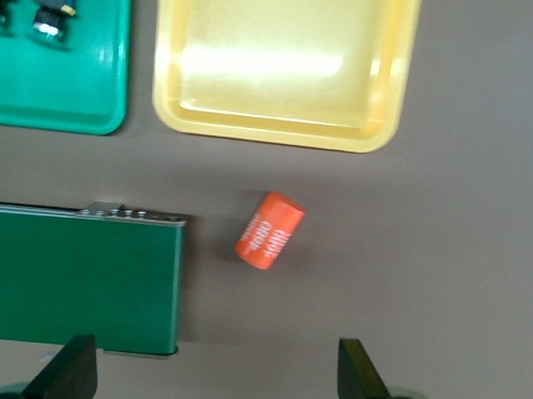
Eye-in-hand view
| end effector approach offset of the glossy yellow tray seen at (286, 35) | 31.5 cm. |
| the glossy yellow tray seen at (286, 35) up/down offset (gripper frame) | Up by 20.3 cm. |
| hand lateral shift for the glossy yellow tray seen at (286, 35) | Right by 5.6 cm. |
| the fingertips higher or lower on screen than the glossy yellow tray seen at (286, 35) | Lower. |
